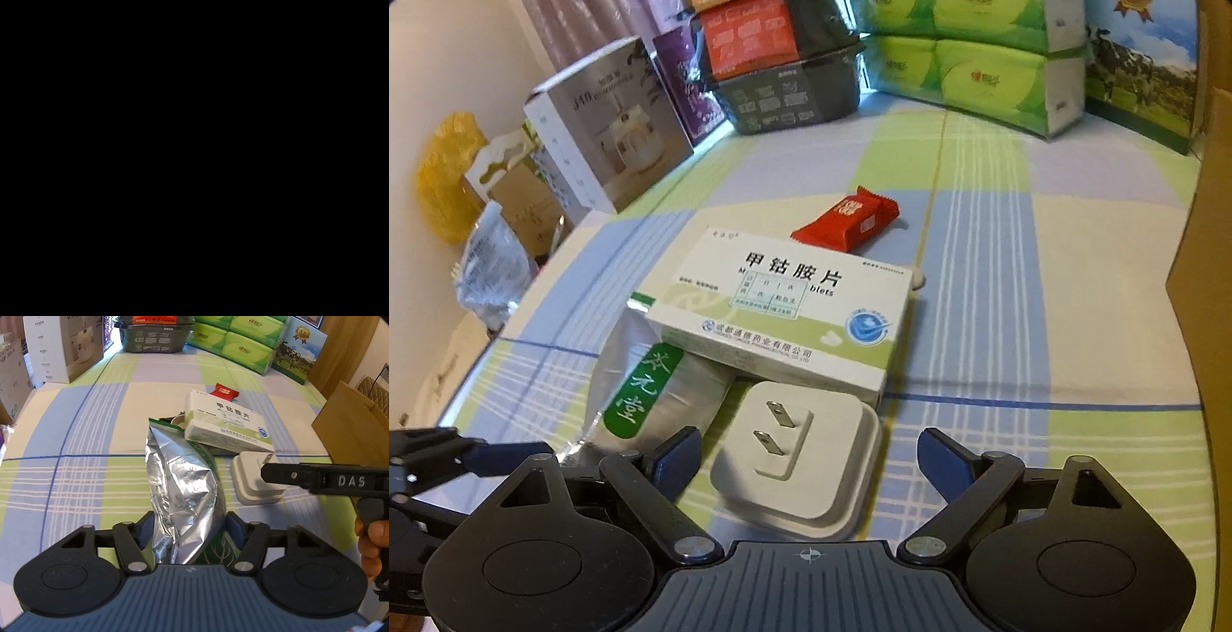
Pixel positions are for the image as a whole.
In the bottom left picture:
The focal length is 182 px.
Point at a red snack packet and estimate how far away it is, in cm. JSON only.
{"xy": [224, 391], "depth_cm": 28.1}
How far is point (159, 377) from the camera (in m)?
0.317
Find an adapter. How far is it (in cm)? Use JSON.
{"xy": [246, 474], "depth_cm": 18.9}
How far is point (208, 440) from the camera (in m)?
0.198
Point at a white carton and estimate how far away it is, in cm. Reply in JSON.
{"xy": [65, 347], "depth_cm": 21.1}
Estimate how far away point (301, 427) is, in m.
0.311
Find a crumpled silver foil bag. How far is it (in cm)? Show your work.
Location: (180, 481)
Edges: (151, 494), (220, 489)
Apparent size = sqrt((220 - 151)^2 + (494 - 489)^2) = 69 px
Real size: about 5.5 cm
Depth = focal length * real size / apparent size = 182 * 5.5 / 69 = 14.5 cm
